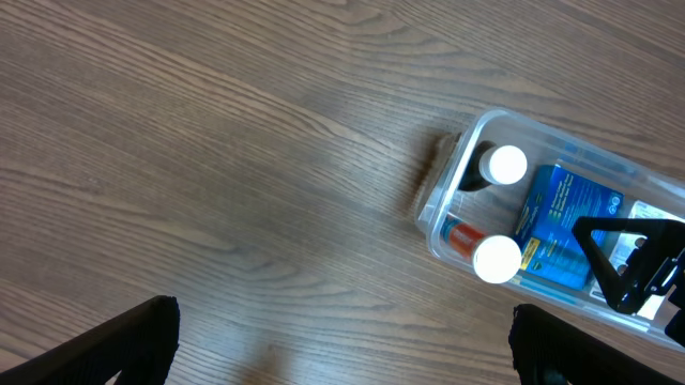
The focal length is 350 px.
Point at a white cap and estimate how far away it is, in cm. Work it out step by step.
Pixel: (498, 251)
Edge pixels: (473, 259), (521, 259)
Size in pixels = 521 - 473 = 48 px
True size ~ 3.4 cm
Depth = focal length * true size / size in pixels = 350 * 3.4 / 48 = 24.8 cm
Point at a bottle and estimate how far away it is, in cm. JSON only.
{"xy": [498, 164], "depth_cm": 26.0}
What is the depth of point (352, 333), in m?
0.385
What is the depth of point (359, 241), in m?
0.377
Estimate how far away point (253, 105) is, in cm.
35.8
